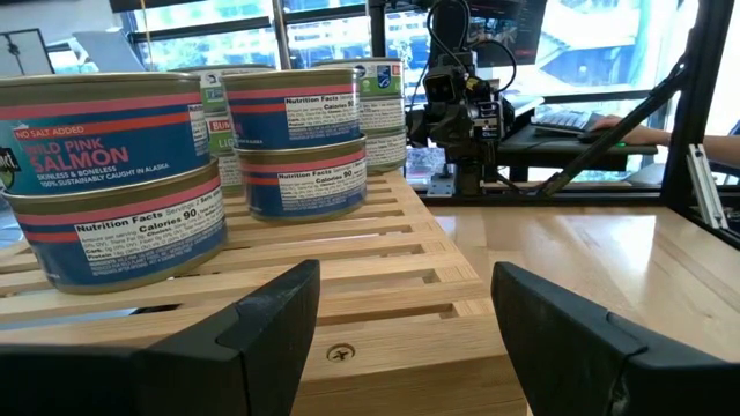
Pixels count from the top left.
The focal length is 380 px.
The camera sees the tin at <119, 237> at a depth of 5.7 in.
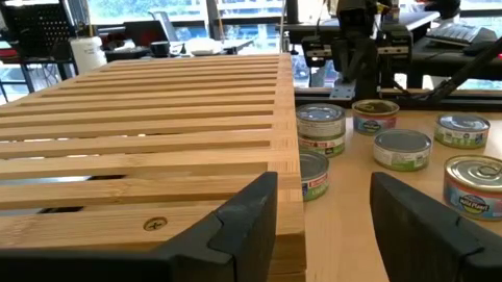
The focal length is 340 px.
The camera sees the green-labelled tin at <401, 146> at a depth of 19.2 in.
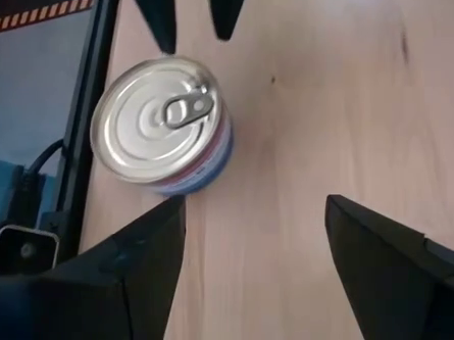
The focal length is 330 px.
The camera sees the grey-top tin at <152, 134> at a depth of 7.6 in.
